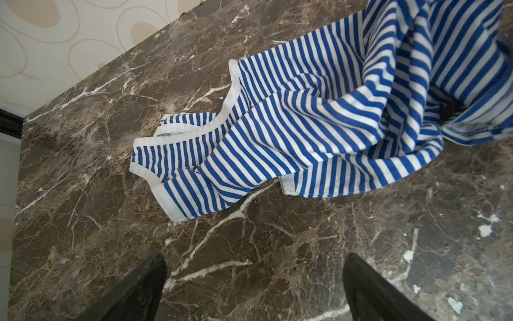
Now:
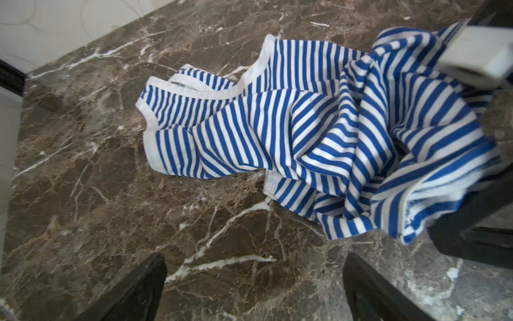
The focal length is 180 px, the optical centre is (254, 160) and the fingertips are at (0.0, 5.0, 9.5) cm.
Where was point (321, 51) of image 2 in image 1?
[279, 55]
